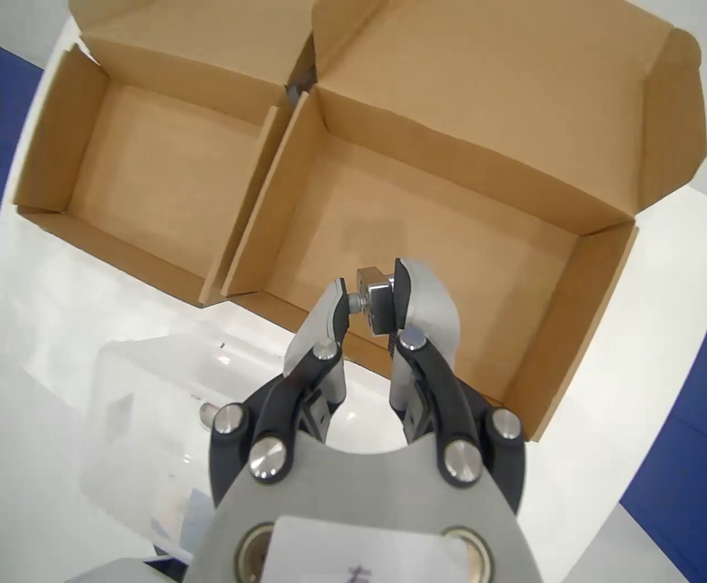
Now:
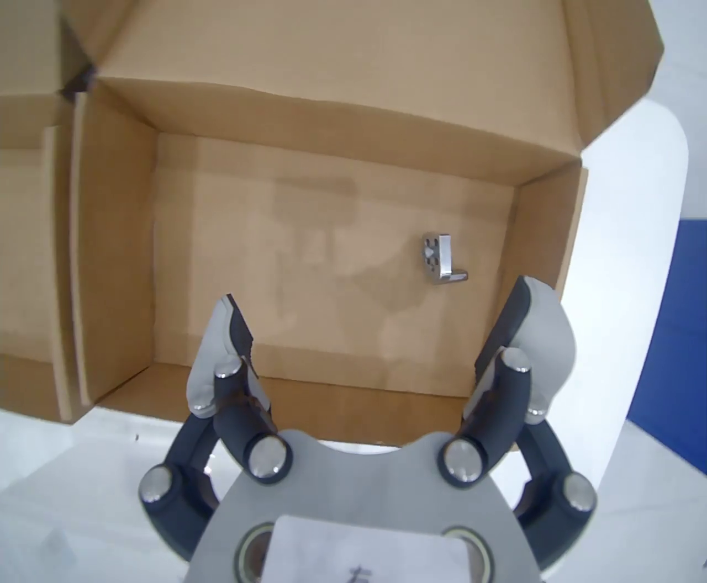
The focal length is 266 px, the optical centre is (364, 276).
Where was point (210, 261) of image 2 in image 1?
[331, 228]
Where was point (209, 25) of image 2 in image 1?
[395, 75]
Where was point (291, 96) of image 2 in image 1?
[438, 131]
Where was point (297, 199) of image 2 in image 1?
[408, 201]
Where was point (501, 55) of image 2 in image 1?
[588, 135]
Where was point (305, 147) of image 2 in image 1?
[425, 167]
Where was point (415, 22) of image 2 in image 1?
[531, 102]
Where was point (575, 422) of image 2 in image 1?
[588, 456]
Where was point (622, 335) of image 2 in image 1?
[648, 388]
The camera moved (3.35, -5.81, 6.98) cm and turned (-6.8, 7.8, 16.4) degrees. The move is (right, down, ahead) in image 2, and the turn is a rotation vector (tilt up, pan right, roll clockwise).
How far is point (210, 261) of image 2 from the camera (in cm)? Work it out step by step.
Same point in image 1: (331, 228)
Lens distortion: too large to triangulate
Depth ≈ 21.6 cm
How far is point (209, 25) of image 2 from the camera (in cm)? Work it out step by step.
Same point in image 1: (395, 75)
Lens distortion: too large to triangulate
Depth ≈ 14.4 cm
